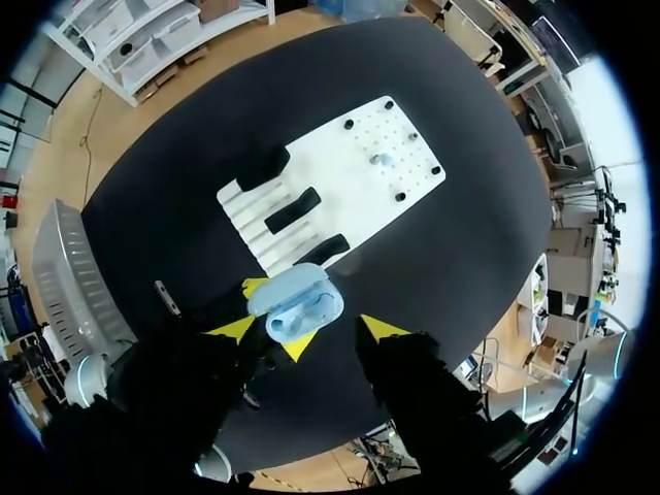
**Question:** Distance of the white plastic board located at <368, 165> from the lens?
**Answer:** It's about 272 millimetres away.

